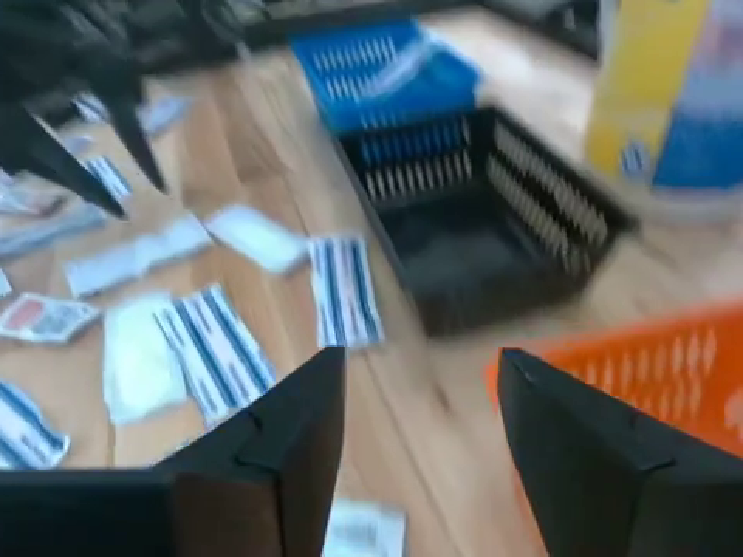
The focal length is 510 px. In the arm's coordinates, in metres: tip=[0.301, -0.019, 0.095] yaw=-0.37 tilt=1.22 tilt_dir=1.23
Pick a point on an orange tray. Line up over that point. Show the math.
Orange tray: at (698, 404)
Going straight down, the gripper lands: below the picture
Offset right in the picture ≈ 0.111 m
Offset up in the picture ≈ 0.049 m
Picture right, in the arm's axes = (cos(yaw), sin(yaw)) = (cos(-0.37), sin(-0.37)) = (0.932, -0.362)
Picture up, in the arm's axes = (-sin(yaw), cos(yaw)) = (0.362, 0.932)
Move = offset right * picture right + offset up * picture up = 0.111 * (0.932, -0.362) + 0.049 * (0.362, 0.932) = (0.121, 0.005) m
Target = tip + move = (0.301, -0.019) + (0.121, 0.005) = (0.422, -0.014) m
Distance to move = sqrt(0.121^2 + 0.005^2) = 0.121 m
Lined up to begin with (within 0.02 m)? 0.121 >= 0.02, so no
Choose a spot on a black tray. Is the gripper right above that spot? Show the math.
Black tray: at (482, 217)
Going straight down, the gripper lands: below the picture
Offset right in the picture ≈ 0.048 m
Offset up in the picture ≈ 0.198 m
Picture right, in the arm's axes = (cos(yaw), sin(yaw)) = (cos(-0.37), sin(-0.37)) = (0.932, -0.362)
Picture up, in the arm's axes = (-sin(yaw), cos(yaw)) = (0.362, 0.932)
Move = offset right * picture right + offset up * picture up = 0.048 * (0.932, -0.362) + 0.198 * (0.362, 0.932) = (0.116, 0.167) m
Target = tip + move = (0.301, -0.019) + (0.116, 0.167) = (0.417, 0.148) m
Distance to move = sqrt(0.116^2 + 0.167^2) = 0.203 m
Lined up (within 0.02 m)? 0.203 >= 0.02, so no
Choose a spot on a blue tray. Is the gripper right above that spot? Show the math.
Blue tray: at (383, 70)
Going straight down, the gripper lands: below the picture
Offset right in the picture ≈ -0.011 m
Offset up in the picture ≈ 0.404 m
Picture right, in the arm's axes = (cos(yaw), sin(yaw)) = (cos(-0.37), sin(-0.37)) = (0.932, -0.362)
Picture up, in the arm's axes = (-sin(yaw), cos(yaw)) = (0.362, 0.932)
Move = offset right * picture right + offset up * picture up = -0.011 * (0.932, -0.362) + 0.404 * (0.362, 0.932) = (0.136, 0.381) m
Target = tip + move = (0.301, -0.019) + (0.136, 0.381) = (0.437, 0.362) m
Distance to move = sqrt(0.136^2 + 0.381^2) = 0.405 m
Lined up (within 0.02 m)? 0.405 >= 0.02, so no
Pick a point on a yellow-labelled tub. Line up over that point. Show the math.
Yellow-labelled tub: at (698, 93)
Going straight down, the gripper lands: below the picture
Offset right in the picture ≈ 0.150 m
Offset up in the picture ≈ 0.181 m
Picture right, in the arm's axes = (cos(yaw), sin(yaw)) = (cos(-0.37), sin(-0.37)) = (0.932, -0.362)
Picture up, in the arm's axes = (-sin(yaw), cos(yaw)) = (0.362, 0.932)
Move = offset right * picture right + offset up * picture up = 0.150 * (0.932, -0.362) + 0.181 * (0.362, 0.932) = (0.205, 0.114) m
Target = tip + move = (0.301, -0.019) + (0.205, 0.114) = (0.506, 0.095) m
Distance to move = sqrt(0.205^2 + 0.114^2) = 0.235 m
Lined up to begin with (within 0.02 m)? 0.235 >= 0.02, so no
